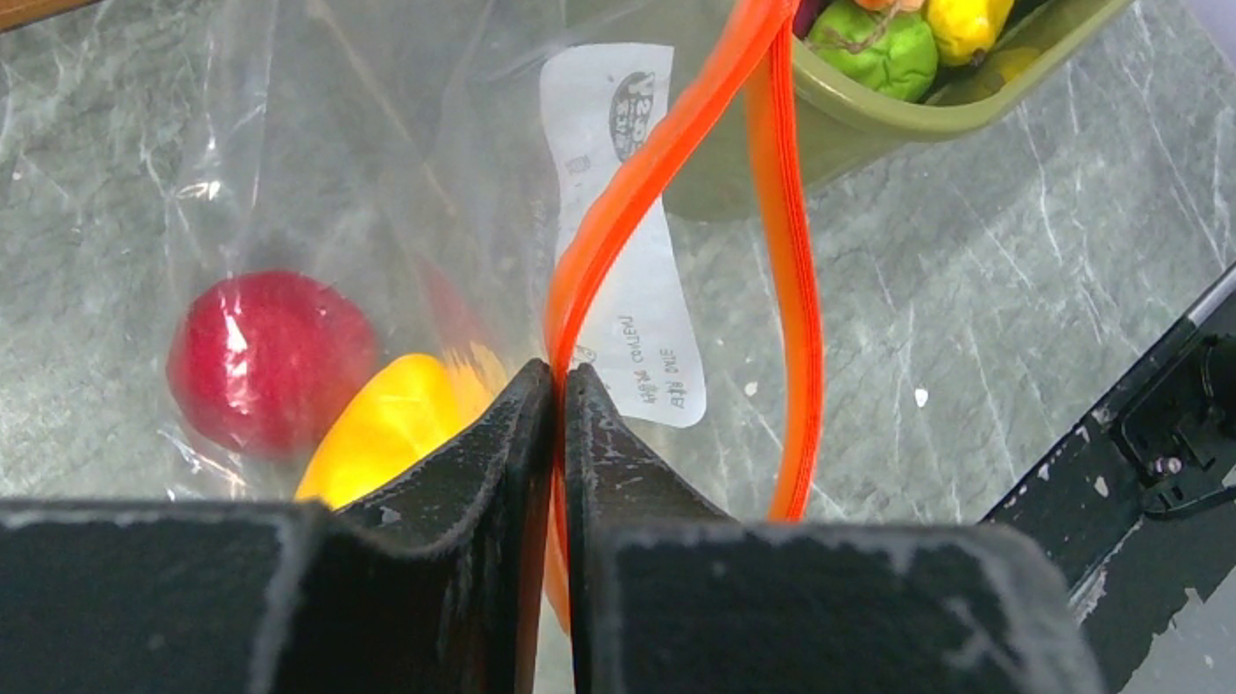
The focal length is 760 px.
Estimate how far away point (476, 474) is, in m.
0.09
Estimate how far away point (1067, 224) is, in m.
0.49
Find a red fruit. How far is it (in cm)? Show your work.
Location: (272, 360)
Opposite edges: (194, 303), (336, 416)
Span in the image = √((336 − 194)² + (416 − 303)²) = 181 px
True span ≈ 6.5 cm
Depth = focal length × true span / span in the image = 760 × 6.5 / 181 = 27.3 cm
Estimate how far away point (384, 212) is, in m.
0.36
